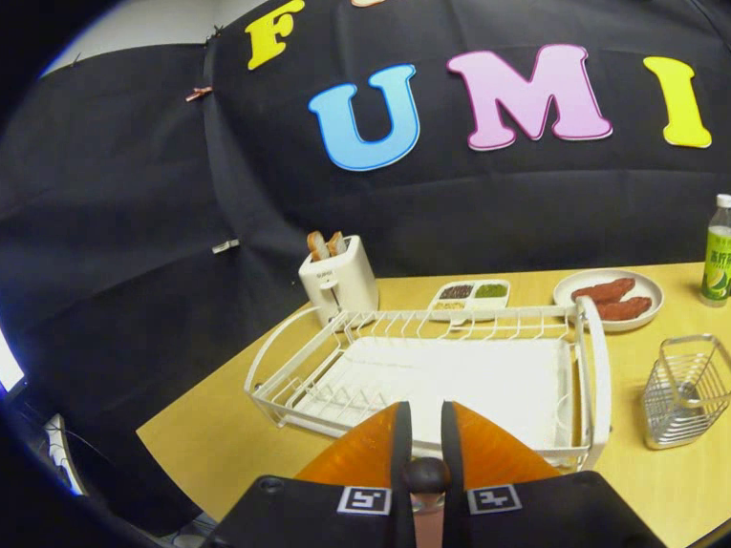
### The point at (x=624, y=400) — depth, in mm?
237 mm.

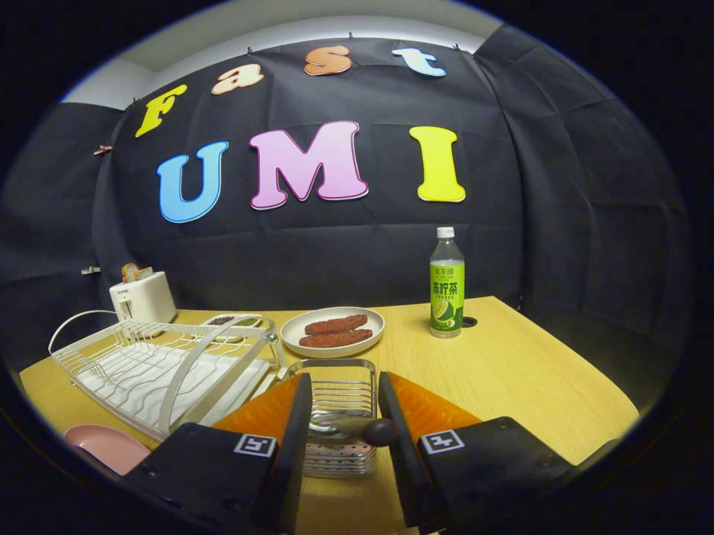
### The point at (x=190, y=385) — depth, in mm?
259 mm.

